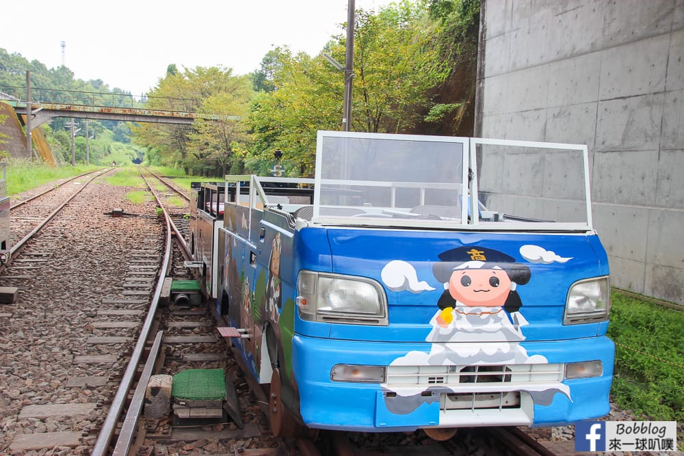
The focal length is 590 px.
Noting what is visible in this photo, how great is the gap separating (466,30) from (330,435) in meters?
19.9

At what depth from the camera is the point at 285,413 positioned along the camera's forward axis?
373 centimetres

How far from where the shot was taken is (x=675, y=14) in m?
8.87

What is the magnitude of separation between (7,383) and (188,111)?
63309mm

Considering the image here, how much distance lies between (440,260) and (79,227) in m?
15.9

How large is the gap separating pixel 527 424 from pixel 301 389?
1.28 m

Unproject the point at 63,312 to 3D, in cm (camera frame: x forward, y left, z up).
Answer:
(793, 376, -114)

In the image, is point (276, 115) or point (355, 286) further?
point (276, 115)

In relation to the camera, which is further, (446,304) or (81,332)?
(81,332)

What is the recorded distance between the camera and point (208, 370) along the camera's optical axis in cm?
524

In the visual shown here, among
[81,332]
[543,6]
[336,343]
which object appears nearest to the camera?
[336,343]

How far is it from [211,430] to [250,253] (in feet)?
4.66

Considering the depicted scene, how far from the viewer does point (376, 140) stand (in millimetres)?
3666

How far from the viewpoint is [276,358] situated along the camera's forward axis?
3838 mm

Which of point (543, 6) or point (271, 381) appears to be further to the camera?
point (543, 6)

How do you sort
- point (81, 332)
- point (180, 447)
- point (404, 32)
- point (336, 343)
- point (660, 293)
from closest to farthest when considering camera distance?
1. point (336, 343)
2. point (180, 447)
3. point (81, 332)
4. point (660, 293)
5. point (404, 32)

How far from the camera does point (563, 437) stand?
436 centimetres

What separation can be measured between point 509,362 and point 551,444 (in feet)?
4.34

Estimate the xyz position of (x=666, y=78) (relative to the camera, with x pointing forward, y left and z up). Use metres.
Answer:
(8.95, -4.95, 2.28)

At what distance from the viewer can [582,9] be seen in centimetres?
1073

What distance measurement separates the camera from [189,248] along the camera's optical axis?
13.1 m

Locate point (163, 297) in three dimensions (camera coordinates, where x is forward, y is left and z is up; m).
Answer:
(8.45, 2.57, -0.99)

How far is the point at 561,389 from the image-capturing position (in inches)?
132
